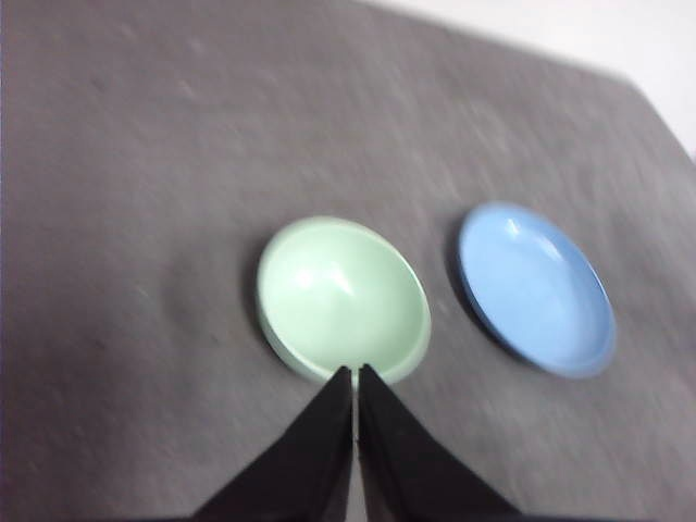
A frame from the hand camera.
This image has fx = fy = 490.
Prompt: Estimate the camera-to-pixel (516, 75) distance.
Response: Approx. 32.7 inches.

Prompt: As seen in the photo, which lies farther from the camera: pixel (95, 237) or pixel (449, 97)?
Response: Pixel (449, 97).

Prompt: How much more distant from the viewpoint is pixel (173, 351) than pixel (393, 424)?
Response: Approx. 10.0 inches.

